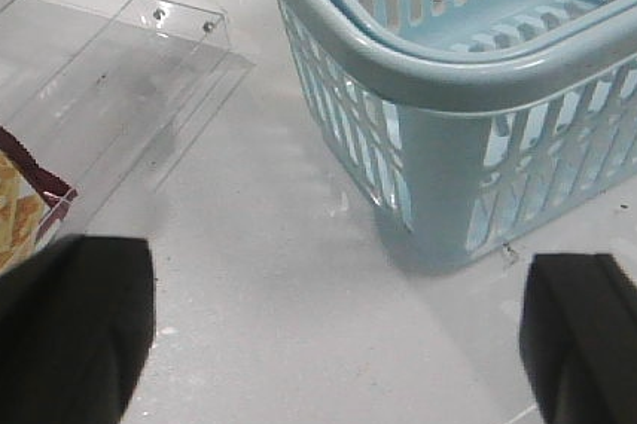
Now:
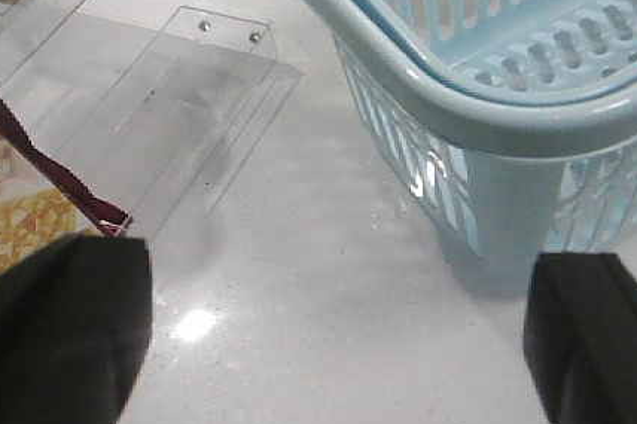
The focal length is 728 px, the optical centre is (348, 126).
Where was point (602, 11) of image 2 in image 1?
[539, 17]
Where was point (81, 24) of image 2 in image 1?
[33, 8]
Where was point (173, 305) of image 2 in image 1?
hidden
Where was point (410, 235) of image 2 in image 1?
[349, 215]
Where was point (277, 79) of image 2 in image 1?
[228, 69]
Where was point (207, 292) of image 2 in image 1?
hidden
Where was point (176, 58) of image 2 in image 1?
[129, 44]
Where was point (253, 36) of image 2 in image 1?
[207, 25]
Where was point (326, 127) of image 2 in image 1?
[274, 113]
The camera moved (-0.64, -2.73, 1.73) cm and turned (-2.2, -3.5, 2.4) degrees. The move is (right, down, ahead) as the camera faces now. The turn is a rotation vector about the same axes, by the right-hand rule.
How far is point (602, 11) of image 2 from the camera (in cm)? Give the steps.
Match in image 1: (539, 17)
Lens distortion: small
With the camera's turn undone = (539, 17) rotated by (2.2, 3.5, -2.4) degrees = (583, -23)
Disparity in y = -23 - 11 = -34 px
Pixels from centre = -23 - 126 = -149 px
Depth = (focal length * move down - pixels from centre * move ahead) / disparity = (728 * (-2.73) - (-149) * 1.73) / (-34) = (-1987.44 - (-257.77)) / (-34) = -1729.67 / (-34) = 50.9 cm
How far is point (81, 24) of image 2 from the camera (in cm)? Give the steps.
Match in image 1: (33, 8)
Lens distortion: small
With the camera's turn undone = (33, 8) rotated by (2.2, 3.5, -2.4) degrees = (78, -5)
Disparity in y = -5 - 24 = -29 px
Pixels from centre = -5 - 126 = -131 px
Depth = (focal length * move down - pixels from centre * move ahead) / disparity = (728 * (-2.73) - (-131) * 1.73) / (-29) = (-1987.44 - (-226.63)) / (-29) = -1760.81 / (-29) = 60.7 cm
